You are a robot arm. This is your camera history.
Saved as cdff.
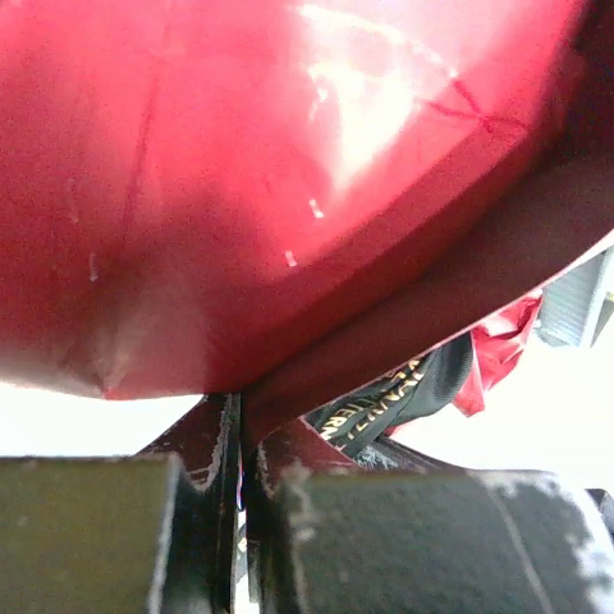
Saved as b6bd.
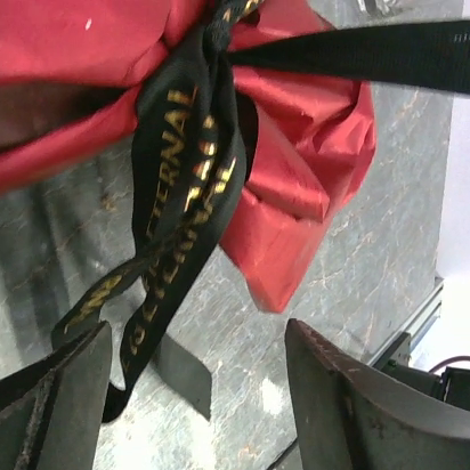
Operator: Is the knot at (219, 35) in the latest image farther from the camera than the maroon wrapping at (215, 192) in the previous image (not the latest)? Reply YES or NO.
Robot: YES
